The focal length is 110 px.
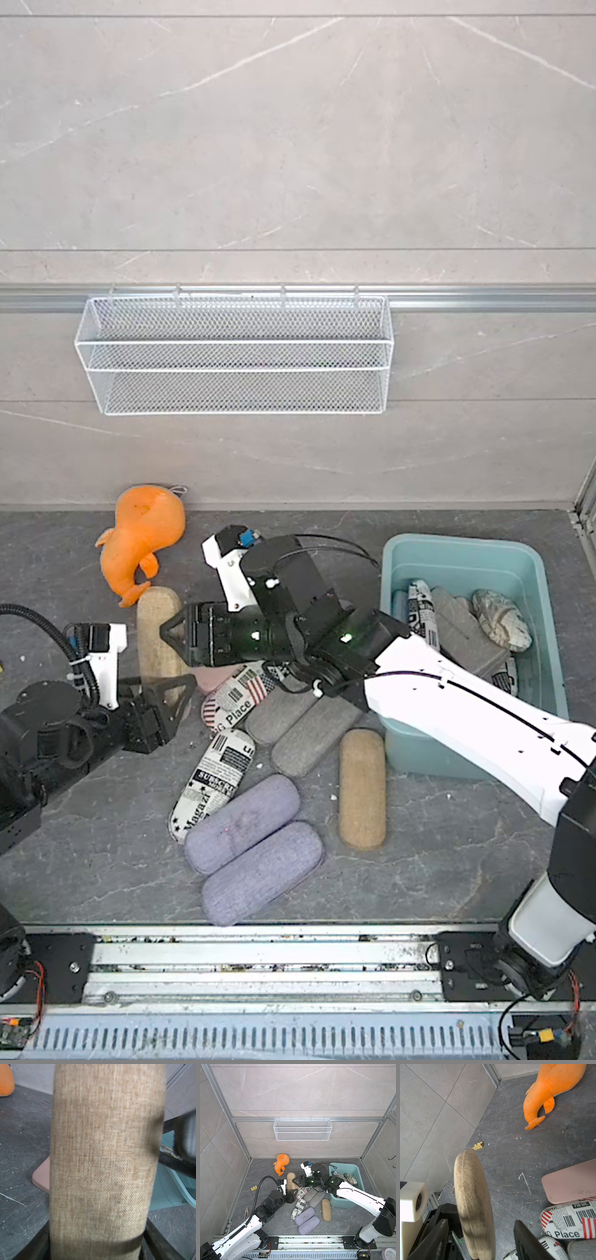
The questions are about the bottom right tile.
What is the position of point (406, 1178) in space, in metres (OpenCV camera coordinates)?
(-0.445, 0.073, 0.471)

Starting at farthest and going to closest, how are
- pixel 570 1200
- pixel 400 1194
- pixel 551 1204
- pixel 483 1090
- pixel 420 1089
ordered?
pixel 483 1090 → pixel 420 1089 → pixel 551 1204 → pixel 570 1200 → pixel 400 1194

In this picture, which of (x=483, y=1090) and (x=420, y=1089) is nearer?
(x=420, y=1089)

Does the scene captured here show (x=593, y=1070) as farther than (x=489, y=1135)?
No

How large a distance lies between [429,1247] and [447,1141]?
1.909ft

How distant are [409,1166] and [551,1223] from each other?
583mm

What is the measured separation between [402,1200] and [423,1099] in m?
0.50

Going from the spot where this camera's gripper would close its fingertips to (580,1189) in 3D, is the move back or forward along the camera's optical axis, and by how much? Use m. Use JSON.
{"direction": "forward", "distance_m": 0.167}

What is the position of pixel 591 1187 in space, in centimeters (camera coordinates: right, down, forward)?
(18.6, 4.8, 25.4)

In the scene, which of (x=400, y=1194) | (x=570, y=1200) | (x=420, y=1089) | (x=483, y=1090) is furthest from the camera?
(x=483, y=1090)

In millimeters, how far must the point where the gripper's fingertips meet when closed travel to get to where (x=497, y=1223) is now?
292

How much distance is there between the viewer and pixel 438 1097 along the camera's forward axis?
0.47 m

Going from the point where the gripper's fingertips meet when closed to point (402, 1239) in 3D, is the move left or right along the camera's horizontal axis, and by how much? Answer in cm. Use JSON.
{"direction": "left", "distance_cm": 8.1}

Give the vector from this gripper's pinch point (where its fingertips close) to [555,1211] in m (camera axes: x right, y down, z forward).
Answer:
(0.137, 0.050, 0.167)

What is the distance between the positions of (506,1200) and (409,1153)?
467 millimetres

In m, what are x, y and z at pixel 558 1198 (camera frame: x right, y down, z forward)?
(0.135, 0.077, 0.273)

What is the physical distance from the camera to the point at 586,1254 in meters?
0.22

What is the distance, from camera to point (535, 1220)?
0.31m

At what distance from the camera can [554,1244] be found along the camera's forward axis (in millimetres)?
244

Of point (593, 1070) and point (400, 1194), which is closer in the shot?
point (400, 1194)

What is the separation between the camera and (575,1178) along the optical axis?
27.2 centimetres

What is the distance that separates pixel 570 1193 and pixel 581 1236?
7.5 cm

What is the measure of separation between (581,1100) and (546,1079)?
11.6 centimetres

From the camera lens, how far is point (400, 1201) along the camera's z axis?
0.09 metres

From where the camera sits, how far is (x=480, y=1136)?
0.55 meters

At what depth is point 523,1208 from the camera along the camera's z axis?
331 millimetres

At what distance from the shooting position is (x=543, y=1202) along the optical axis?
1.025 feet
